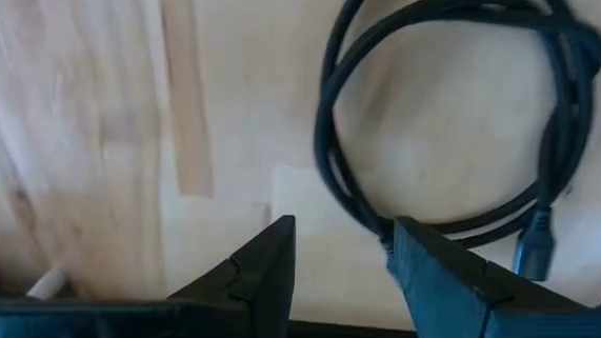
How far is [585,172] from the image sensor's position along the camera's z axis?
0.161m

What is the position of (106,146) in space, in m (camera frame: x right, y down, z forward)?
(-0.090, -0.010, 0.161)

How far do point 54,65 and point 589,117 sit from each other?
0.734 ft

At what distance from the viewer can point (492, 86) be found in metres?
0.143

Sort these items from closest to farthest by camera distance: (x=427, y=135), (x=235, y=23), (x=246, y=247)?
(x=246, y=247) → (x=235, y=23) → (x=427, y=135)

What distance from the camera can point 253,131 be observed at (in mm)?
155

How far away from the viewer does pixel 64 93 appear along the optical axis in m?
0.149

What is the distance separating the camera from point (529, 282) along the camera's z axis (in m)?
0.062

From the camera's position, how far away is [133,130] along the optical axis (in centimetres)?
15.6

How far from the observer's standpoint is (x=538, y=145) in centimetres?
15.5

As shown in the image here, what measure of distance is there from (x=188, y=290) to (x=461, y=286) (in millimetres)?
50

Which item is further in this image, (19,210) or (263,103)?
(19,210)

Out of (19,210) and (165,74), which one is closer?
(165,74)

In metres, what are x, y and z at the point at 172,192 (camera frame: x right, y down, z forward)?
(-0.064, 0.012, 0.172)

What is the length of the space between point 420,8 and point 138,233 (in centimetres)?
17.1

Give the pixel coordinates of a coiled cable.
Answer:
[467, 120]

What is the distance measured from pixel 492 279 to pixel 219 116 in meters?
0.123

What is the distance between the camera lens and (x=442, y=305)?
69mm
